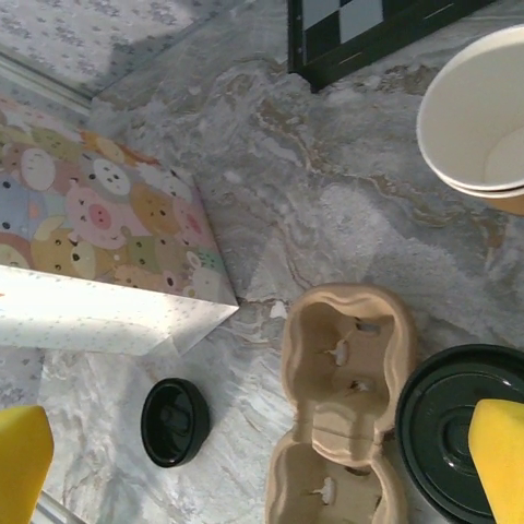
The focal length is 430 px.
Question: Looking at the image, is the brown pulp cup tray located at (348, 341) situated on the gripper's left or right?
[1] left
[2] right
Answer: [2] right

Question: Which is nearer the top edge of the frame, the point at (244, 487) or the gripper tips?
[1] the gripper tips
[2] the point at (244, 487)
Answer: [1] the gripper tips

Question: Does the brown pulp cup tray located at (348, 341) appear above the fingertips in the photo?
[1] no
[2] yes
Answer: [2] yes

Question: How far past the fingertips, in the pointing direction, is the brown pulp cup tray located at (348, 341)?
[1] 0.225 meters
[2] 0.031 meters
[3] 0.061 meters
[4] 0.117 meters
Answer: [1] 0.225 meters

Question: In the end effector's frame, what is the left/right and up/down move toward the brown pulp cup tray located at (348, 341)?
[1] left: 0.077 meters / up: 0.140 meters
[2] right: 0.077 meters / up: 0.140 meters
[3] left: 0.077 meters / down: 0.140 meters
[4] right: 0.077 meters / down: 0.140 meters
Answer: [4] right: 0.077 meters / down: 0.140 meters

